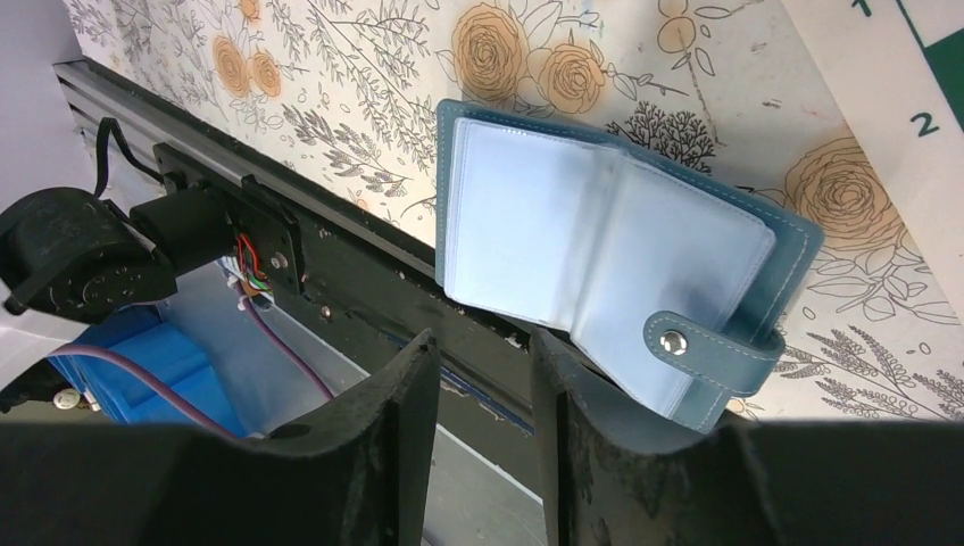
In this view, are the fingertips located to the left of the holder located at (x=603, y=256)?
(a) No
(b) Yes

b

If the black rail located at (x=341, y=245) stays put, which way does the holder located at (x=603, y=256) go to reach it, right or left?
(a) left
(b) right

a

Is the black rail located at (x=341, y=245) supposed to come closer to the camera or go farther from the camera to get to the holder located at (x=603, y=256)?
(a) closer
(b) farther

a

